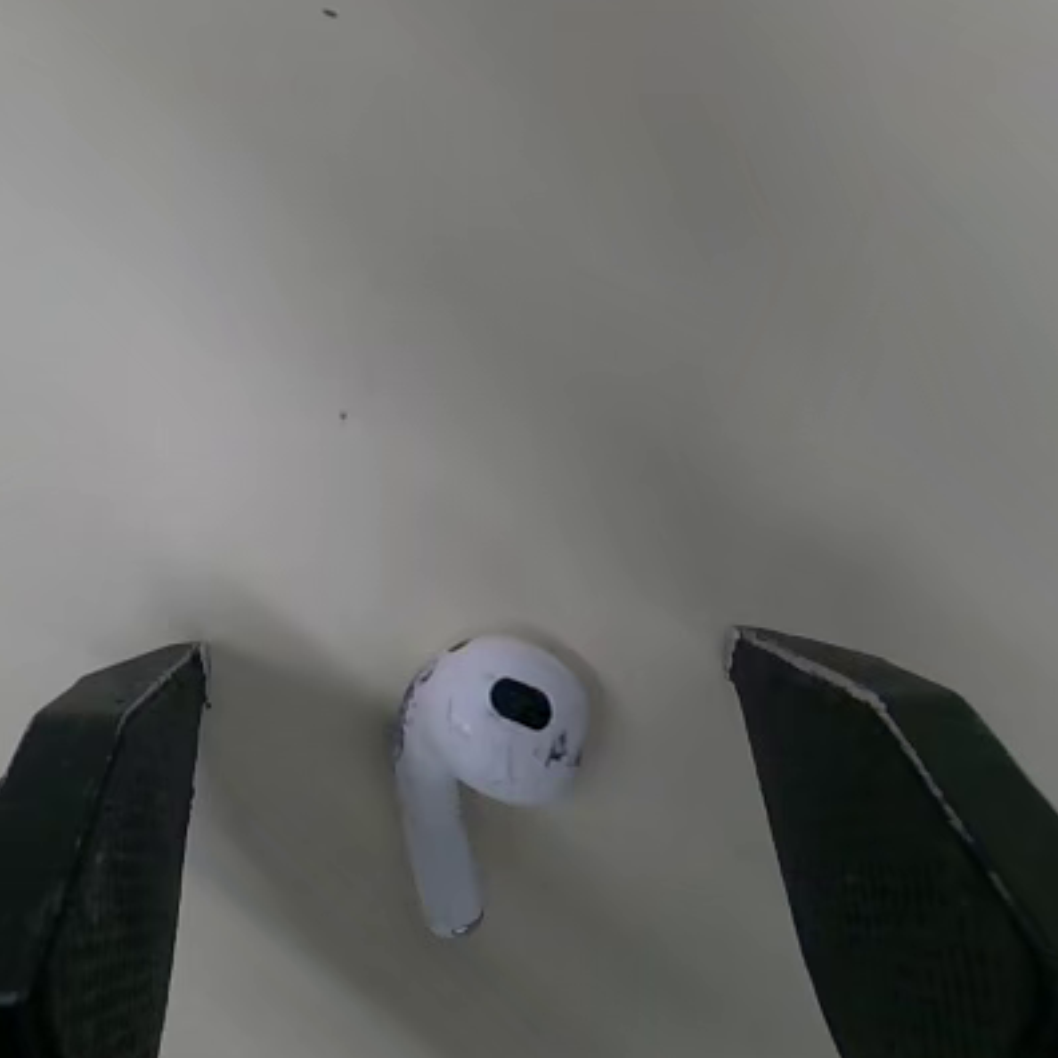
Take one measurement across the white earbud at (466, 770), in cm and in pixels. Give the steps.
Actual size ≈ 2.6 cm
Edges: (409, 858), (544, 652)
Size in pixels = √((544 - 409)² + (858 - 652)²) = 246 px
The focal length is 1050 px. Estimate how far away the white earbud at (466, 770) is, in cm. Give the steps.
Depth = focal length · actual size / size in pixels = 1050 · 2.6 / 246 = 11.1 cm
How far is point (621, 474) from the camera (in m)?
0.104
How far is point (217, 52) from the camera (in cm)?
9.7
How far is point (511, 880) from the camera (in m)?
0.111
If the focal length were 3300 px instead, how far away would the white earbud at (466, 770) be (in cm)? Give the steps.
Depth = focal length · actual size / size in pixels = 3300 · 2.6 / 246 = 34.9 cm
